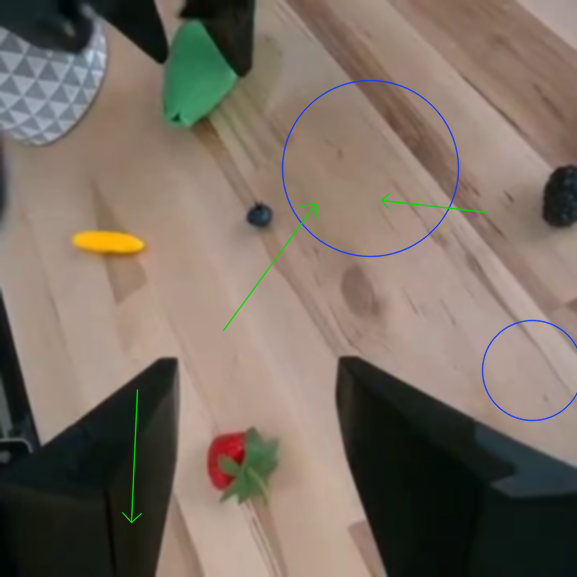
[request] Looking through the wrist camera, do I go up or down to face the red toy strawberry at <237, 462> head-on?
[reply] Down
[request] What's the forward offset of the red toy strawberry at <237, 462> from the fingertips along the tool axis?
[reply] 12.3 centimeters
